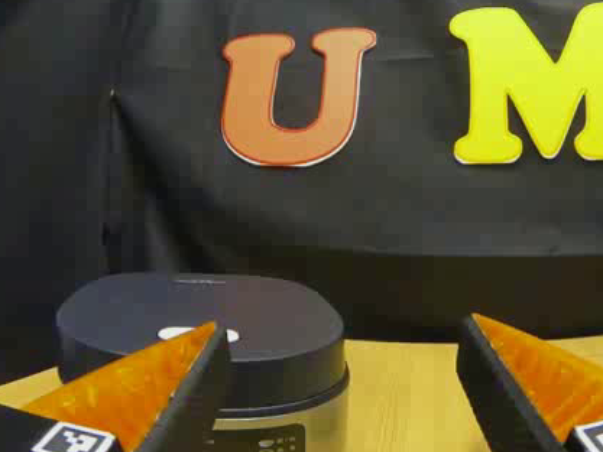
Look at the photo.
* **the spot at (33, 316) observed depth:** 824 millimetres
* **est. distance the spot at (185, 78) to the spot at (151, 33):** 171 millimetres
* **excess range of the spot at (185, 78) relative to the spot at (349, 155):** 128 millimetres
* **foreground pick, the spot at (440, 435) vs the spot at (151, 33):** the spot at (440, 435)
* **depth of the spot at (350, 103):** 739 millimetres
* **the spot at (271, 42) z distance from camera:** 810 millimetres
